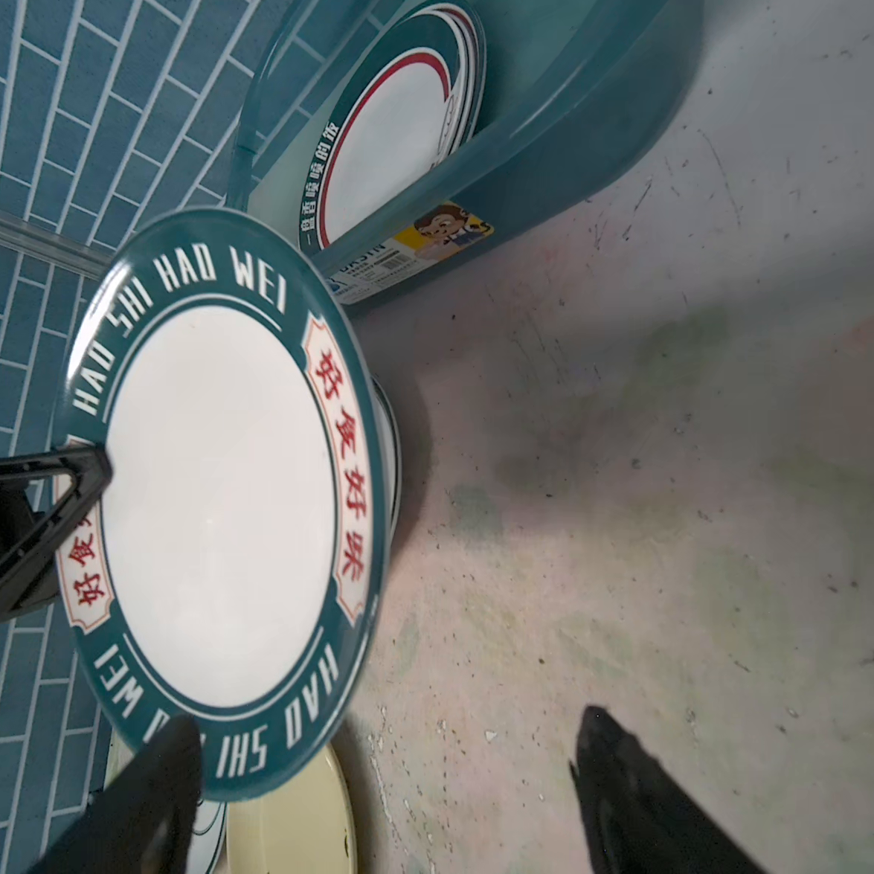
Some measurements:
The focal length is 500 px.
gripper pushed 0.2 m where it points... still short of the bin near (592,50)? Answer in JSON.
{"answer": false}
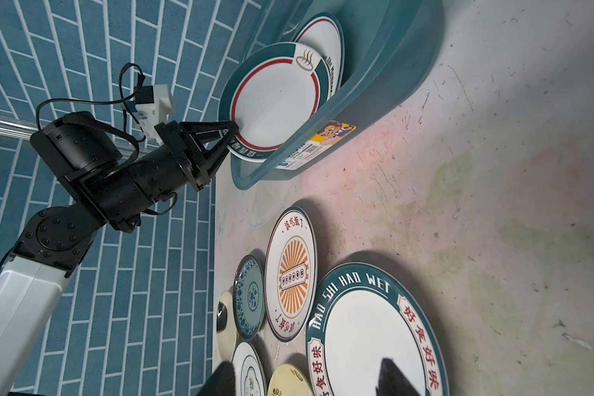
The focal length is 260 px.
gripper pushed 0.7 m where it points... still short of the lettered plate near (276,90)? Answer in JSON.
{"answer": false}
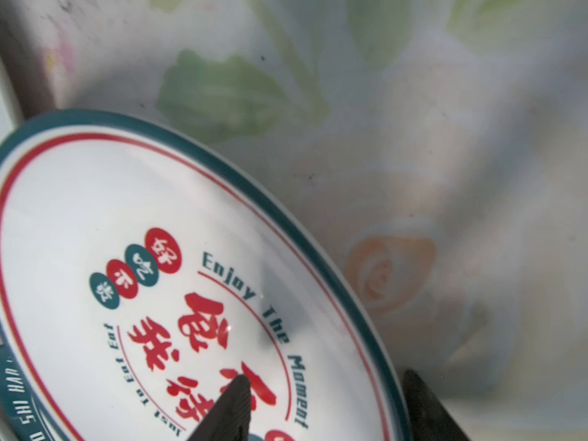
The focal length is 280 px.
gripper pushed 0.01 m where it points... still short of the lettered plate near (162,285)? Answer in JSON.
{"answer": true}
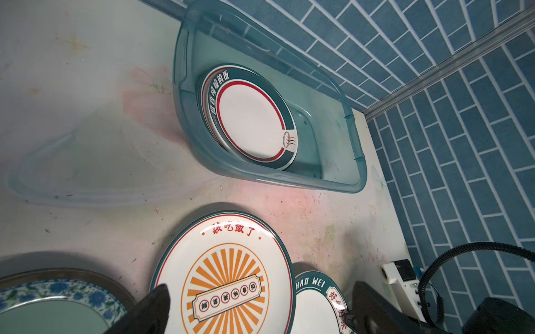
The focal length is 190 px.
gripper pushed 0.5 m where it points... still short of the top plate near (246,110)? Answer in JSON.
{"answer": false}
